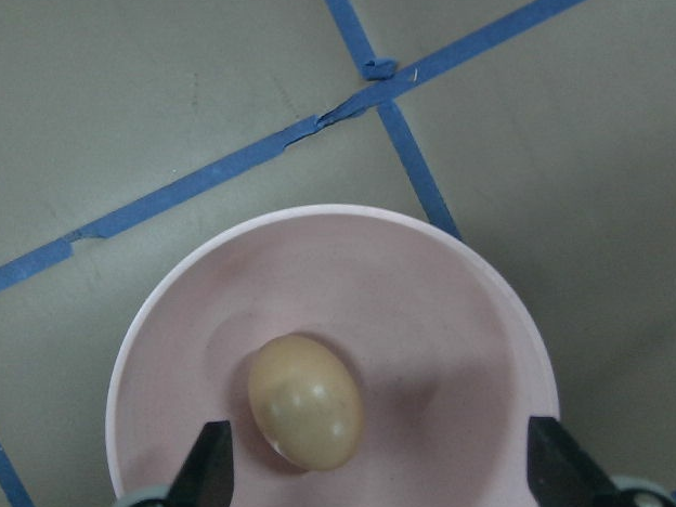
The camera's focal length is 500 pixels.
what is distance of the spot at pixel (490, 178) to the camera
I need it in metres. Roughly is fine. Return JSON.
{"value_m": 0.23}

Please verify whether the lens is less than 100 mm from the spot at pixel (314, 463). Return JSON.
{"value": false}

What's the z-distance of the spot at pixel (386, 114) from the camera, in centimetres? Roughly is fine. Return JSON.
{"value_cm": 22}

